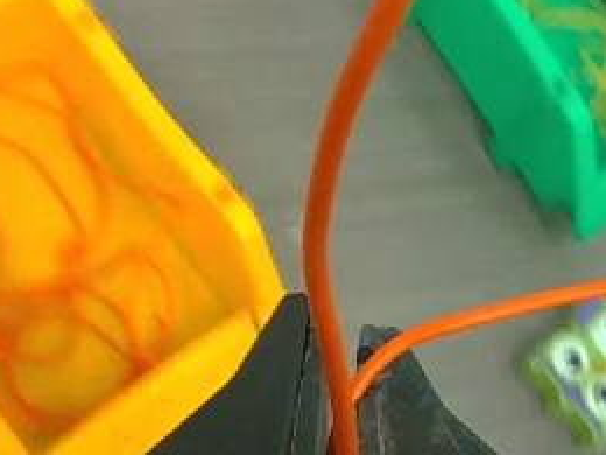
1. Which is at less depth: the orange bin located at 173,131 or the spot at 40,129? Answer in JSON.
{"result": "orange bin located at 173,131"}
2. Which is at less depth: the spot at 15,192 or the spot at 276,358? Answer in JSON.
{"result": "spot at 276,358"}
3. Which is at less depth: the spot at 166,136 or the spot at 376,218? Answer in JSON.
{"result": "spot at 166,136"}
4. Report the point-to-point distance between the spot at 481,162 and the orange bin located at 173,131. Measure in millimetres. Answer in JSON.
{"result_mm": 171}
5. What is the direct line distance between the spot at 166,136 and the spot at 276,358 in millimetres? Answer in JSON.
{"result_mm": 269}
